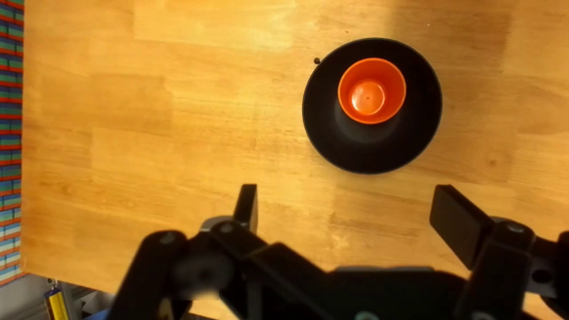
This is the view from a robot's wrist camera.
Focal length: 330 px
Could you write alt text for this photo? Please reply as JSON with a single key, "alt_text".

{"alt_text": "Overhead view of an orange cup on a round black dish on a wooden table, with dark gripper fingers at the bottom edge."}

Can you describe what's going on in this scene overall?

The camera looks down on a light wooden tabletop where an orange cup sits on a round black dish. Two dark gripper fingers reach in from the bottom of the view, open and not holding anything. Along the left edge there is a colorful striped or brick-like pattern.

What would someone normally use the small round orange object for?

It looks like a cup, which is normally used for holding a drink.

Which is closest to the camera between the cup at x=372, y=89 and the point at x=188, y=210?

cup at x=372, y=89

